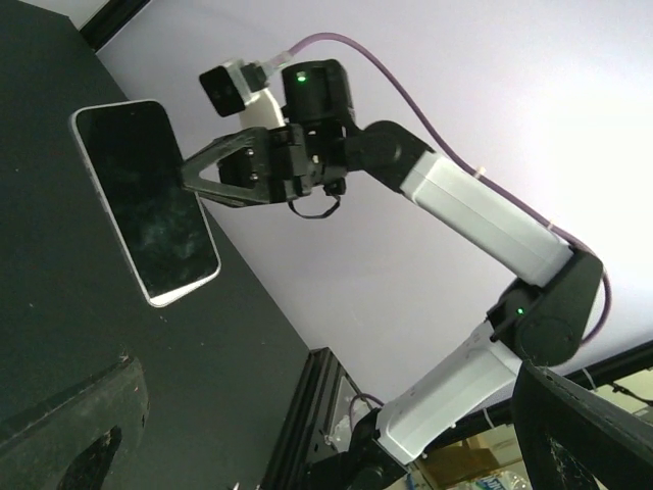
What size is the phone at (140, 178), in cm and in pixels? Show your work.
Physical size ≈ 14.4 cm
Endpoints: (112, 104), (185, 293)
Apparent size = √((185 - 112)² + (293 - 104)²) = 203 px
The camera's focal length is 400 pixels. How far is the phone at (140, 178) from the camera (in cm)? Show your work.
Distance = focal length × physical size / apparent size = 400 × 14.4 / 203 = 28.4 cm
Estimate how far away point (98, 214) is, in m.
0.482
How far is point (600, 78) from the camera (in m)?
0.618
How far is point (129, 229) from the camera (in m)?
0.279
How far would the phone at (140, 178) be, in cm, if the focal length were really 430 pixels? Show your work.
Distance = focal length × physical size / apparent size = 430 × 14.4 / 203 = 30.5 cm
